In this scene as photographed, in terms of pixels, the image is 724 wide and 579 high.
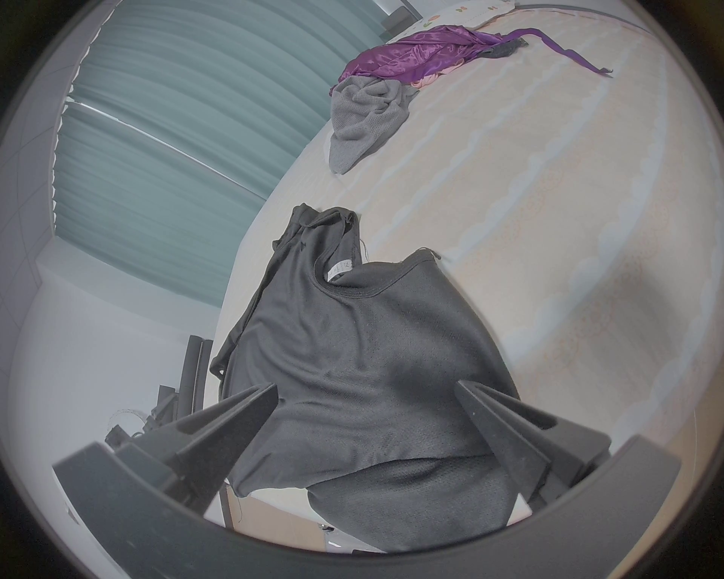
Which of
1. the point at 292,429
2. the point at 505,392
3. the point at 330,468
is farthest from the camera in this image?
the point at 292,429

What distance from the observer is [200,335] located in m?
1.850

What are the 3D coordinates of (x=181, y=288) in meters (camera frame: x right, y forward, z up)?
(-2.146, 1.821, 0.014)

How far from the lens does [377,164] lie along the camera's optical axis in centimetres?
26.0

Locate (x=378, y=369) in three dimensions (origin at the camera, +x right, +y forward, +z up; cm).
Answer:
(1.3, 14.2, -6.0)

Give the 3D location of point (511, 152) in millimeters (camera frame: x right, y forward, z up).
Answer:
(128, 118, 117)

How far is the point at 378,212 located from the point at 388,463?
235 millimetres

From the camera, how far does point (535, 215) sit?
9.7 cm

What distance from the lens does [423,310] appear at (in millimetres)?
131

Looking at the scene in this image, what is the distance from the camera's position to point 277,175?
1.330m

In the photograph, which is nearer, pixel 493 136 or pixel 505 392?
pixel 505 392

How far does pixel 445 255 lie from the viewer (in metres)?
0.140

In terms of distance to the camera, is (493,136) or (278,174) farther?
(278,174)

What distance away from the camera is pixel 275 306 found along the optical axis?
0.326 m

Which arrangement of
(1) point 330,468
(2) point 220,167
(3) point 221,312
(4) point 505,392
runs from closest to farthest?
(4) point 505,392 → (1) point 330,468 → (3) point 221,312 → (2) point 220,167

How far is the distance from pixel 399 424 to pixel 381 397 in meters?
0.023

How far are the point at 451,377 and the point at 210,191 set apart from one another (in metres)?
1.918

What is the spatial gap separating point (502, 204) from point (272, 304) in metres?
0.357

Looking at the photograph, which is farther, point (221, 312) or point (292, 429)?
point (221, 312)

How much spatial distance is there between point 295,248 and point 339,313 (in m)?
0.205

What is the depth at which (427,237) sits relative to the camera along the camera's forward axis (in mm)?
157

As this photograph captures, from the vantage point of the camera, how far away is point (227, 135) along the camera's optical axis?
0.984 meters

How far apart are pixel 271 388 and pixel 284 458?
6.59 inches
